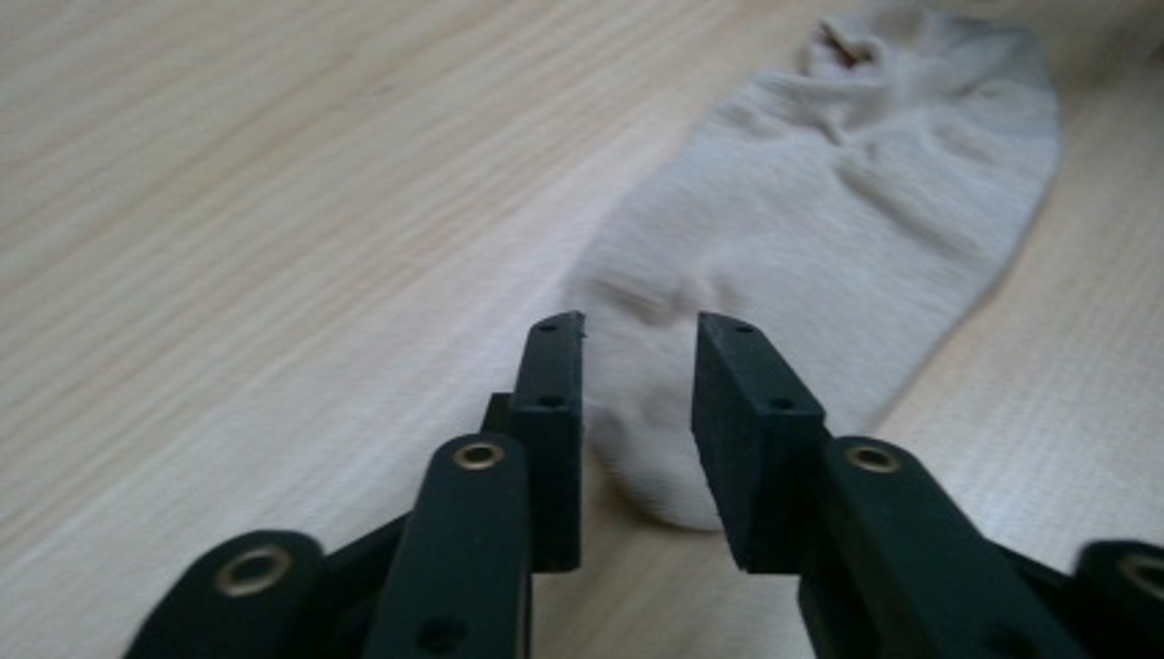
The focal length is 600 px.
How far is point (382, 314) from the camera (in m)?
0.145
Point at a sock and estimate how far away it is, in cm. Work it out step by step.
Position in the image: (830, 218)
Opposite edges: (696, 135), (924, 357)
Apparent span = √((924 − 696)² + (357 − 135)²) = 318 px
Physical span ≈ 8.2 cm
Depth = focal length × physical span ÷ apparent span = 600 × 8.2 ÷ 318 = 15.5 cm
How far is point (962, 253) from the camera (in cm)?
14.4
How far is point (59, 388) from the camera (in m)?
0.136
